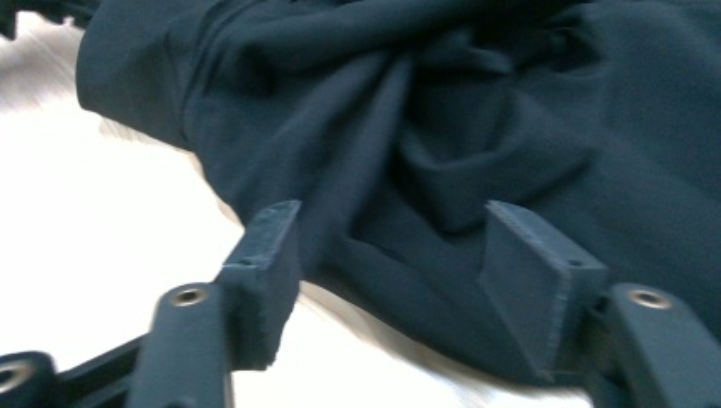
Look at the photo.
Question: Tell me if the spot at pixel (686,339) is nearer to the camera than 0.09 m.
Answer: yes

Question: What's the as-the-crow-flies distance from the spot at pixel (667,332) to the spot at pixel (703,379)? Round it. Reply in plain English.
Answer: It comes to 0.01 m.

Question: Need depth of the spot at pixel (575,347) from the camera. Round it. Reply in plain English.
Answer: Around 0.07 m.

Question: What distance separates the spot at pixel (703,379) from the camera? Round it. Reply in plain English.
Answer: Looks like 0.05 m.

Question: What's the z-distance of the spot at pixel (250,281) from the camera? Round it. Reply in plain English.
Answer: It's 0.07 m away.

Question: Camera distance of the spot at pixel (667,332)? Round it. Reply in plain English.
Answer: It's roughly 0.06 m from the lens.

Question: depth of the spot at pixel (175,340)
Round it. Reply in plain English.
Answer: Looks like 0.06 m.

